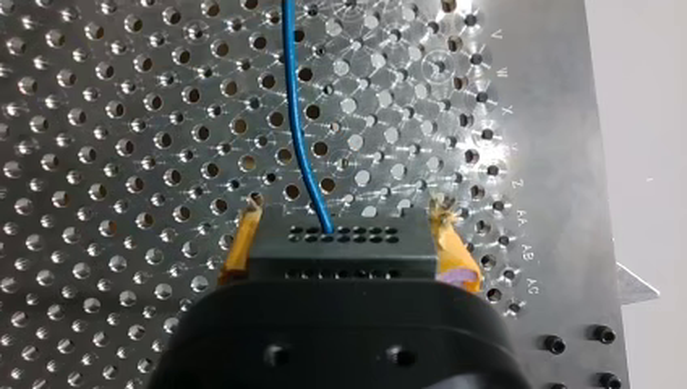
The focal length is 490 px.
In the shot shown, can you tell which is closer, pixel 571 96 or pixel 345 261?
pixel 345 261

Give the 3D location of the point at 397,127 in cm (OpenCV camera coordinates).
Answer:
(3.0, -4.6, 27.7)

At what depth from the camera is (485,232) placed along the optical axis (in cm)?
28.9

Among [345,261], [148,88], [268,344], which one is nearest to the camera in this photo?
[268,344]

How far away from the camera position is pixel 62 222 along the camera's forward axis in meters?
0.278

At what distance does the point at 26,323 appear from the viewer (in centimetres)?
28.4

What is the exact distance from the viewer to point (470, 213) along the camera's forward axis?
28.6 centimetres

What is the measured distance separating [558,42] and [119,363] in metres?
0.315

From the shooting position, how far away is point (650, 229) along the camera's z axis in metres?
0.303

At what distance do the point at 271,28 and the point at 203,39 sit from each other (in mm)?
37

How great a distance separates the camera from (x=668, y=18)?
0.283 m

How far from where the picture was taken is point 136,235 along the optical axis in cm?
28.1

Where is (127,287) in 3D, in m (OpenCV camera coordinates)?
(-0.127, 0.046, 0.285)

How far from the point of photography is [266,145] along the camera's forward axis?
0.275 metres

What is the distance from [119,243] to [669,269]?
0.336 meters

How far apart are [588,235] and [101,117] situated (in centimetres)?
28.7

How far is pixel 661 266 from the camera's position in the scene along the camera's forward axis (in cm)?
30.8

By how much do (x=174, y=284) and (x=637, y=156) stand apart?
0.940 feet

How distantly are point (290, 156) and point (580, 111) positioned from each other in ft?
0.551

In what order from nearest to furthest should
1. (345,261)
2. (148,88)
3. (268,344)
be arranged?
1. (268,344)
2. (345,261)
3. (148,88)

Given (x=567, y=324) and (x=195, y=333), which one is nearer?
(x=195, y=333)

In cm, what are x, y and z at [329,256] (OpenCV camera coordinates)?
(-0.3, 1.1, 10.5)
